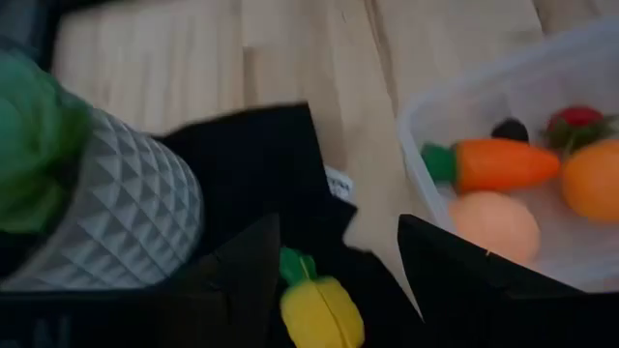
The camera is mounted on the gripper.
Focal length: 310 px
If the gripper's shell got scuffed by the orange ball at column 495, row 222, which side, right or left in the camera's view, would the scuff least likely be on?
[a] right
[b] left
Answer:
b
In pixel coordinates where y counts downward from the top row, which of the orange ball at column 495, row 222 or the orange carrot at column 497, row 164 has the larger y value?
[a] the orange ball
[b] the orange carrot
Answer:
a
